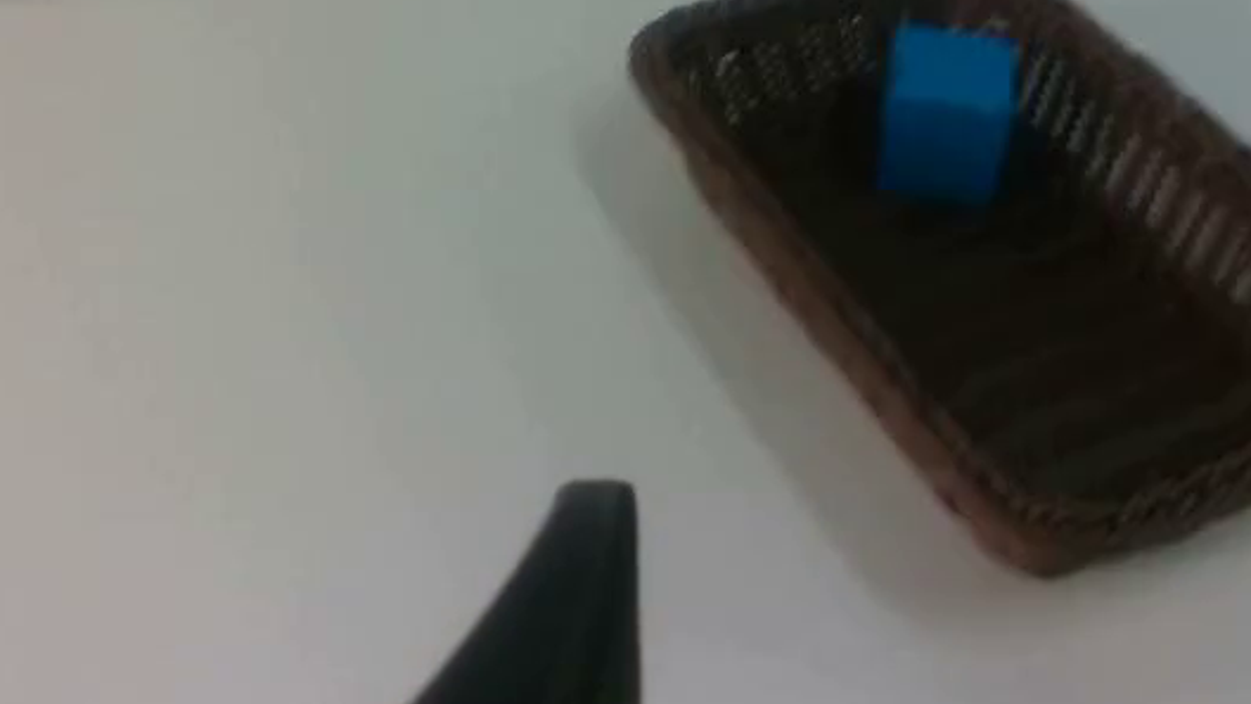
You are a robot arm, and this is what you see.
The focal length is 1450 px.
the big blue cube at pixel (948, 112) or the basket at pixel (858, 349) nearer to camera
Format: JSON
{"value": "basket"}

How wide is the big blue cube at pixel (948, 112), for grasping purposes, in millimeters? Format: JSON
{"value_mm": 53}

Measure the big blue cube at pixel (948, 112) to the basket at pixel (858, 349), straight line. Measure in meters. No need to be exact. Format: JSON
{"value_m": 0.13}

